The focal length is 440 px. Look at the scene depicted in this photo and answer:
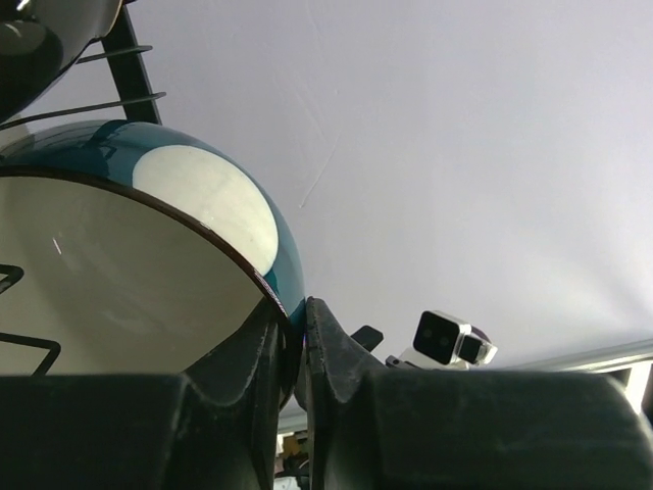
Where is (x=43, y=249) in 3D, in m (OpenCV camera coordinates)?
(-0.105, 0.002, 0.156)

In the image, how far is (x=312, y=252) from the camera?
67.5 cm

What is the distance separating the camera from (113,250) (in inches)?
6.37

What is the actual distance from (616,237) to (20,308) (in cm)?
82.1

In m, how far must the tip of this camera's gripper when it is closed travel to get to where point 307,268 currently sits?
0.54

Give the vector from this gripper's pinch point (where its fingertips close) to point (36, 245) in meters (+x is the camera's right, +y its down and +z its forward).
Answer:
(-0.094, -0.019, 0.005)

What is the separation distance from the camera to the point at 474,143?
0.63m

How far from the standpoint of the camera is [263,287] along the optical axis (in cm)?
11.6

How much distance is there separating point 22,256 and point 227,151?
1.485 ft

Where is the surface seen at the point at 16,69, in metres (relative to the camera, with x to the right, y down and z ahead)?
(-0.055, -0.031, 0.074)

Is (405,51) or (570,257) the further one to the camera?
(570,257)

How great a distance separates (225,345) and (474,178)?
0.62 metres

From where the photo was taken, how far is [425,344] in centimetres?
41.9

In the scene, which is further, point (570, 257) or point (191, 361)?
point (570, 257)

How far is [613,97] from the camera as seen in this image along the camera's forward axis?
0.63 metres

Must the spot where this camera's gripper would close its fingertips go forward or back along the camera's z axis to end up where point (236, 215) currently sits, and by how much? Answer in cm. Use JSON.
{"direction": "back", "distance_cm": 2.9}

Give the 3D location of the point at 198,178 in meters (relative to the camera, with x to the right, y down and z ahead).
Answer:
(-0.035, -0.018, 0.118)

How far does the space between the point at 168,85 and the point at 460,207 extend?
442 millimetres

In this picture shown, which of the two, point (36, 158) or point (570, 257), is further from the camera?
point (570, 257)

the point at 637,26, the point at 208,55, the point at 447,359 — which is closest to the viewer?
the point at 447,359

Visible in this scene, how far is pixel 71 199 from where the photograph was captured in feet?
0.49

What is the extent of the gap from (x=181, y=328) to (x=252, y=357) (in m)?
0.10

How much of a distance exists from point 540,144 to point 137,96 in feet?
1.91

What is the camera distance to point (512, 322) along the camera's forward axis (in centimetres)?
79.0

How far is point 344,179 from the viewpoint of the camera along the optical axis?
0.63 metres

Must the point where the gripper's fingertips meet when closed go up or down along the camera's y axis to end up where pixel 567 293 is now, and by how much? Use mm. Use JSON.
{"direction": "down", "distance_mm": 64}

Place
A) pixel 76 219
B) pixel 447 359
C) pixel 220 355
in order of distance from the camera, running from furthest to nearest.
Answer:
1. pixel 447 359
2. pixel 76 219
3. pixel 220 355
